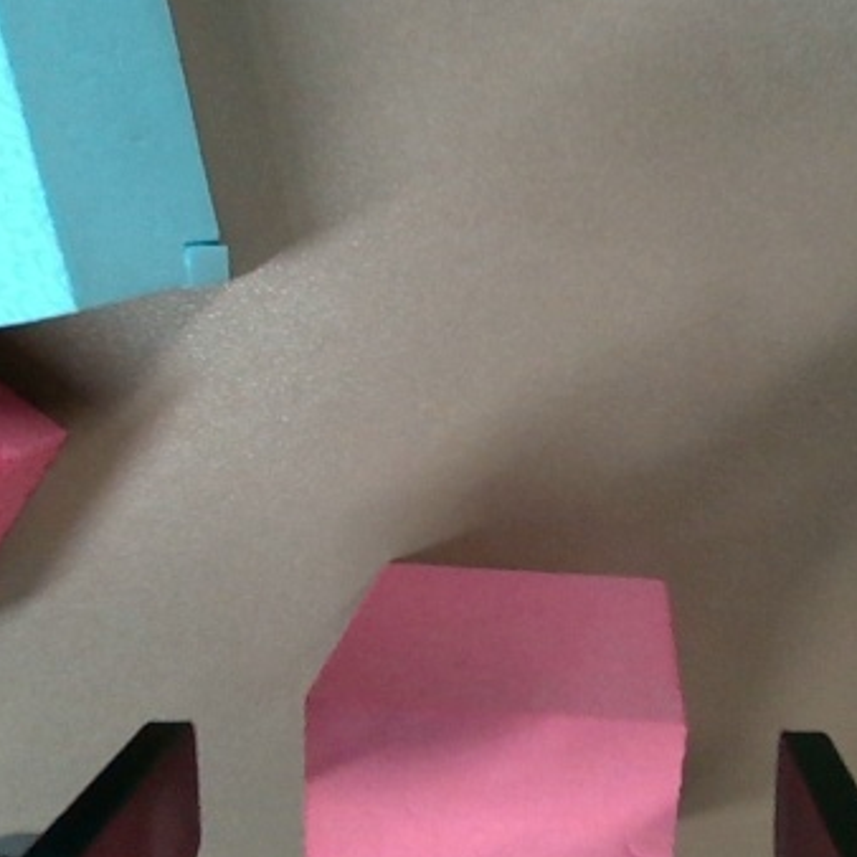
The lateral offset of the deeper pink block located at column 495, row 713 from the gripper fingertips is 0.002 m to the right.
